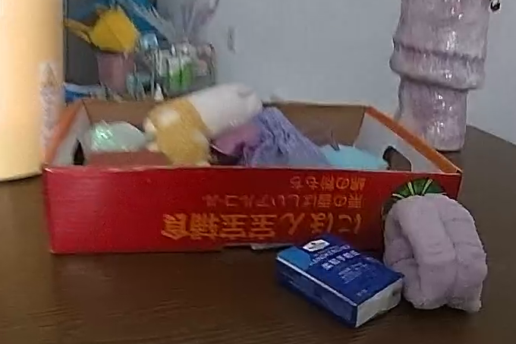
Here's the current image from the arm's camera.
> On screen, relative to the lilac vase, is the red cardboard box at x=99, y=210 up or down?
Down
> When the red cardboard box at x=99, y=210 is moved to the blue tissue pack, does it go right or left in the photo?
Right
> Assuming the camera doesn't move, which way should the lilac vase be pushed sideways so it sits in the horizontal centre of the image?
Left
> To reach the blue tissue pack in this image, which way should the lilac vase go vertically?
Down
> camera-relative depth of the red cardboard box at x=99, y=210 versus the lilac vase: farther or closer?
Closer
